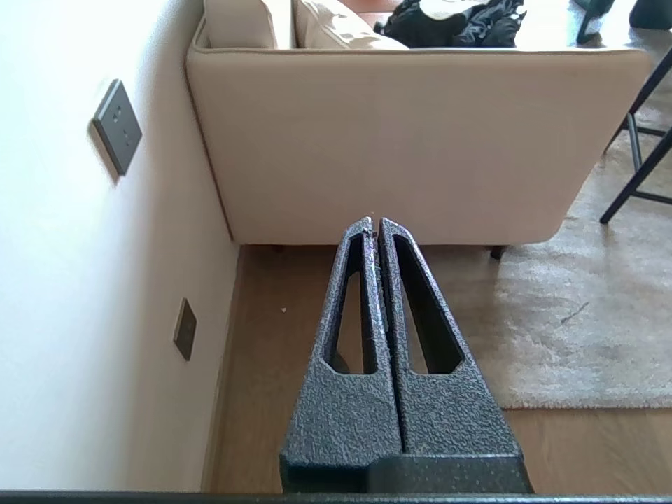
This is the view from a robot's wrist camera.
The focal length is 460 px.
Work out how far the point at (x=272, y=120) is from the point at (x=20, y=290). In inches, please.
Roughly 23.2 inches in a straight line.

Depth reading at the point at (x=561, y=201)? In inches, please.
41.8 inches, roughly.

Not the pixel distance, the real one: how far is the point at (x=148, y=148) from the point at (x=561, y=201)? In inches, please.
approx 35.2 inches

Depth to the point at (x=11, y=339), please. In inches, please.
It's 14.1 inches away.

The point at (x=20, y=290) is how far from the camera? In inches, please.
14.6 inches, roughly.

